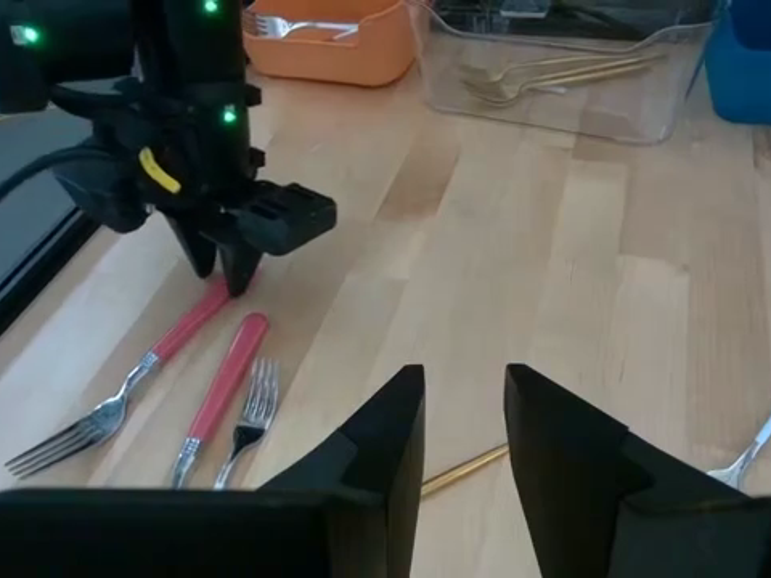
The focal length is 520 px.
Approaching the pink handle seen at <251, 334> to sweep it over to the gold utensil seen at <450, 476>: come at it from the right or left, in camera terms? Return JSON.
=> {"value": "left"}
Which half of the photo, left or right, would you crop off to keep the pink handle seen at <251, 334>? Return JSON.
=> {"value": "right"}
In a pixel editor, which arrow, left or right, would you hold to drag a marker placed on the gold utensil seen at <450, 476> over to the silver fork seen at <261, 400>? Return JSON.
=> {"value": "left"}
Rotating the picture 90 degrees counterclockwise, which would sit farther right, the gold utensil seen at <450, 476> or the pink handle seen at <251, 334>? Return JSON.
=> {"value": "the gold utensil"}
